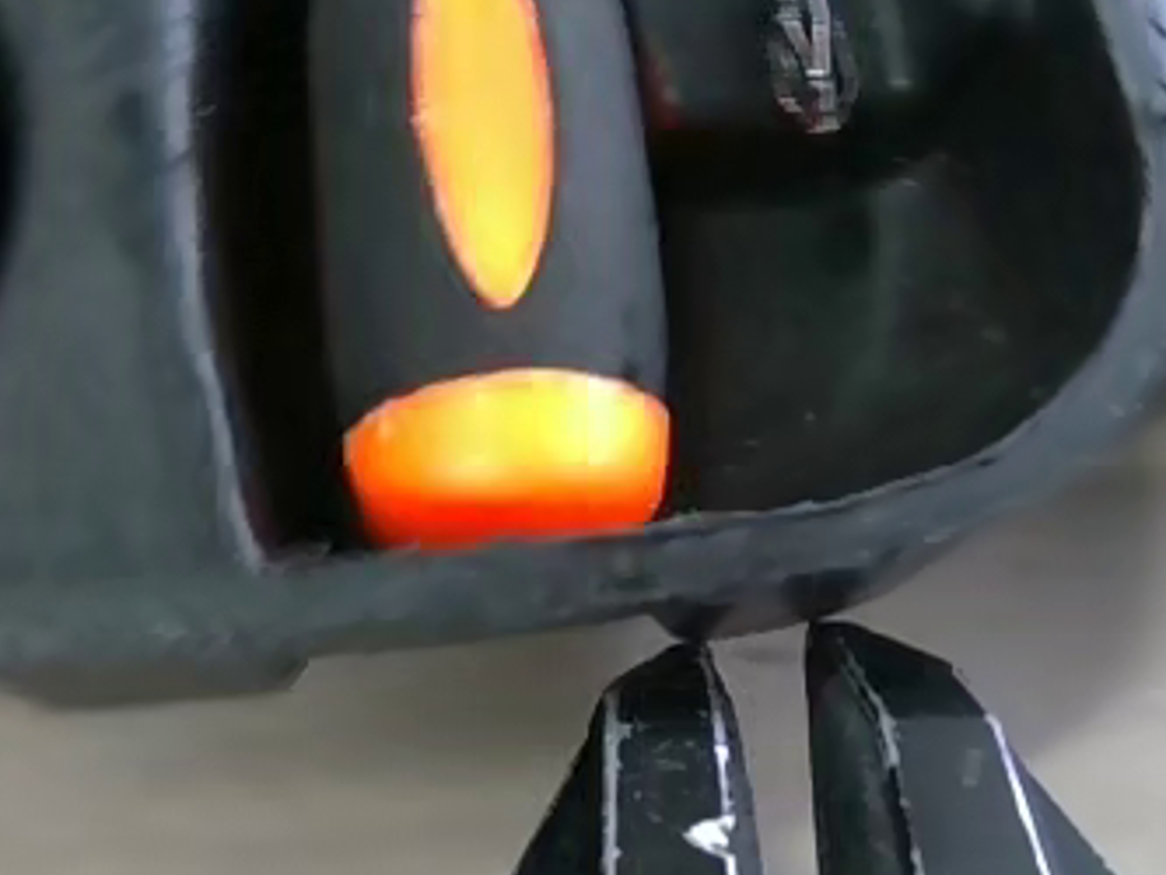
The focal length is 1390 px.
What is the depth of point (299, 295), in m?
0.095
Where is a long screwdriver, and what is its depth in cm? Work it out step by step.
Position in the image: (484, 204)
Edge pixels: (318, 119), (635, 94)
Size in the image = sqrt((635 - 318)^2 + (119 - 94)^2) = 318 px
True size: about 2.2 cm
Distance = focal length * true size / size in the image = 1390 * 2.2 / 318 = 9.6 cm
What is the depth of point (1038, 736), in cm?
11.0
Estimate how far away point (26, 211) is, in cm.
9.2
